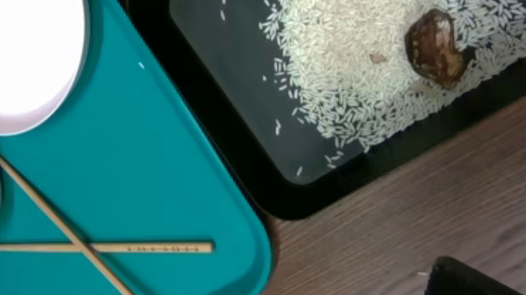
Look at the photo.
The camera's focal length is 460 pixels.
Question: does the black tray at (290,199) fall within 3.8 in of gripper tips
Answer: No

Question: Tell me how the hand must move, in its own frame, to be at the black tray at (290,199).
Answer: Right 2.3 in, then down 4.4 in, then forward 7.3 in

